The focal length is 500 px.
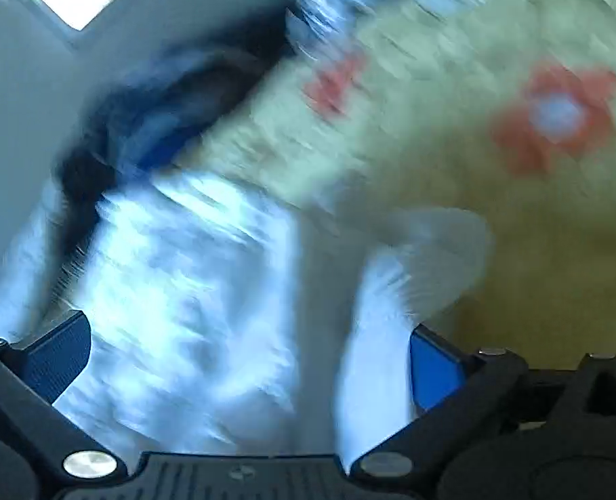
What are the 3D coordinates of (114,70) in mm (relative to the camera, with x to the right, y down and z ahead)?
(-822, -764, 1950)

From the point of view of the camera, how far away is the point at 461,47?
0.41 meters

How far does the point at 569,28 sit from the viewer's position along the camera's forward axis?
0.31 m

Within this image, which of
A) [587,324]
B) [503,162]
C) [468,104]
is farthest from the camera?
[468,104]

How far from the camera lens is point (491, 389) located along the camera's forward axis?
83 mm

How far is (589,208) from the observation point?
0.741 ft

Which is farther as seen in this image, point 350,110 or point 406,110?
point 350,110

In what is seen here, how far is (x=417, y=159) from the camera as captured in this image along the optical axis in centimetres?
35.8

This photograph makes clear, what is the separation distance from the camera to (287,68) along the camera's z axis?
711mm

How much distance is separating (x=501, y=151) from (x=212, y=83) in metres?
0.55

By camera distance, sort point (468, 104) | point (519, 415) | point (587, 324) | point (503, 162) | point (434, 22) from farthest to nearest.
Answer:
point (434, 22) → point (468, 104) → point (503, 162) → point (587, 324) → point (519, 415)

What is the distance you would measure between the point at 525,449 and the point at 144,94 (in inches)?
31.25

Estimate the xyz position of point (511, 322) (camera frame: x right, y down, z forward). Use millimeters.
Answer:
(95, 35, 221)

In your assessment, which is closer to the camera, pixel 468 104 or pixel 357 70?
pixel 468 104

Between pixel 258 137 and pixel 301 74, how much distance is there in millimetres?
121

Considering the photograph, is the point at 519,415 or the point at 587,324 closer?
the point at 519,415

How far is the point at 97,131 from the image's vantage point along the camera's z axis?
96.1 cm

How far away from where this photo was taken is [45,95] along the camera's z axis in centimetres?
182.2

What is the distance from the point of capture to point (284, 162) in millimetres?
511

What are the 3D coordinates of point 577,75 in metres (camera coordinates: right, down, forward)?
(0.177, -0.106, 0.278)

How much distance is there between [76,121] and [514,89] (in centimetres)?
198.9

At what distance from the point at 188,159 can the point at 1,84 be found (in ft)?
5.16

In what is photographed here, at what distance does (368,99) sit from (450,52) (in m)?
0.09
